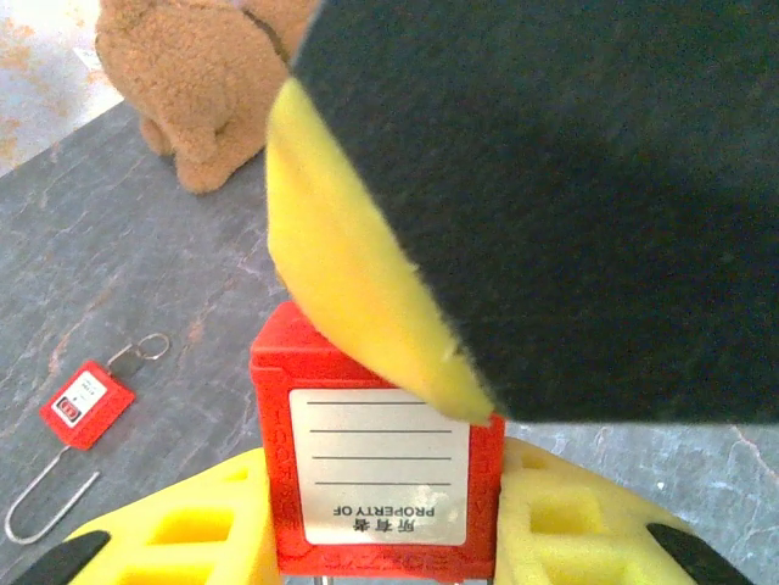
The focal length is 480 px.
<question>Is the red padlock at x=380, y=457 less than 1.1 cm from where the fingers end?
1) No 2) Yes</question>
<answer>1</answer>
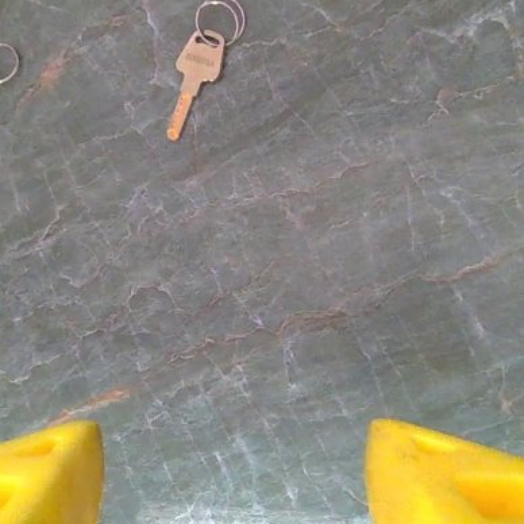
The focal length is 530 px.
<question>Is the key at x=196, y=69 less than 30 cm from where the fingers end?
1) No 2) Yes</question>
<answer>2</answer>
